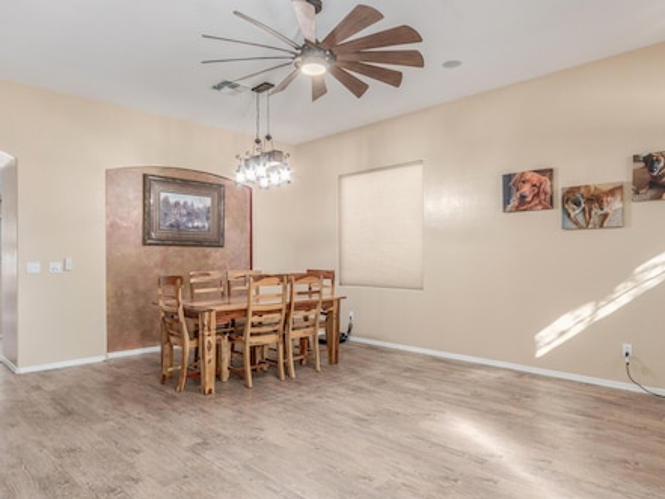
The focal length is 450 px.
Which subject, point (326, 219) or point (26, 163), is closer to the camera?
point (26, 163)

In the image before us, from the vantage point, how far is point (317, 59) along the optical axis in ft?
10.2

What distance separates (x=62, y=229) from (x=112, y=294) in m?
0.96

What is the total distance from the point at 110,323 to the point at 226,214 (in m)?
2.21

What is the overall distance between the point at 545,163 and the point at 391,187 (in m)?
2.04

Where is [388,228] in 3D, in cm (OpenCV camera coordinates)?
(76, -28, 623)

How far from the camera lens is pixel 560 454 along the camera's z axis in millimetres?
2804

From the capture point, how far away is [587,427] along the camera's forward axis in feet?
10.7

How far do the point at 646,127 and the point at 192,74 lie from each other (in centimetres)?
429

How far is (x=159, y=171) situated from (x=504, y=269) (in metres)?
4.46

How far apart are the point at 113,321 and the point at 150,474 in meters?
3.38

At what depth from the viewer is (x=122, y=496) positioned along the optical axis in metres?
2.26

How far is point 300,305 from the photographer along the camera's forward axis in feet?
15.8

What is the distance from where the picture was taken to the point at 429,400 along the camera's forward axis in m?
3.86

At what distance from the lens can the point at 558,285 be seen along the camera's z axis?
4595 mm

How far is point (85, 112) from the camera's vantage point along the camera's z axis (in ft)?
17.0

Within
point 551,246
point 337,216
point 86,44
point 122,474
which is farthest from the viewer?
point 337,216

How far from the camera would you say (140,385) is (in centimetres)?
426

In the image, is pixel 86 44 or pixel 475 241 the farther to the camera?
pixel 475 241

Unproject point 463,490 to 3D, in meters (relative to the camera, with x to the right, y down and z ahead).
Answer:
(0.71, 1.31, 2.37)

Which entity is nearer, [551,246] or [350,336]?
[551,246]

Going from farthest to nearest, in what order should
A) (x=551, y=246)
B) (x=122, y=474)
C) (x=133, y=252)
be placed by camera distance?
1. (x=133, y=252)
2. (x=551, y=246)
3. (x=122, y=474)

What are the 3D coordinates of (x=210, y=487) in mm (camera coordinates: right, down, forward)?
(-671, 1307, 2367)
